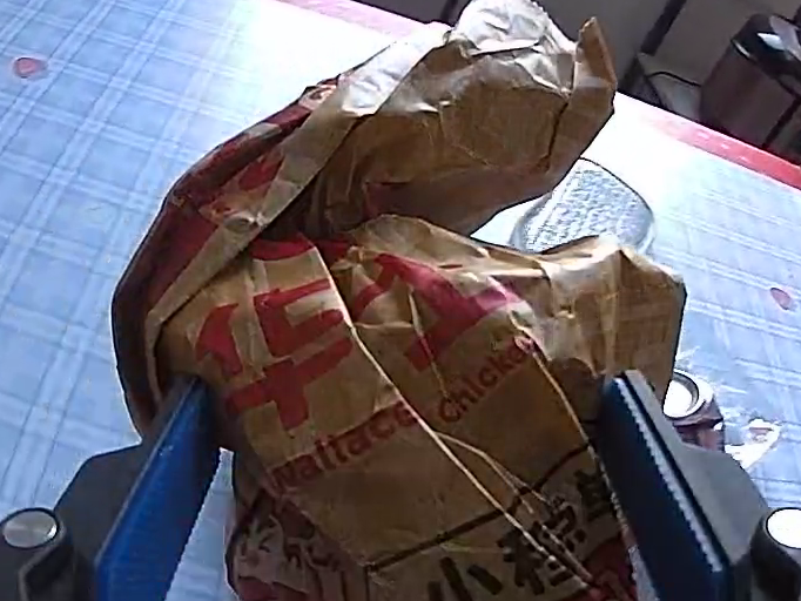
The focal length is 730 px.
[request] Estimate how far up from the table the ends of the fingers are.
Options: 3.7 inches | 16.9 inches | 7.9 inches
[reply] 7.9 inches
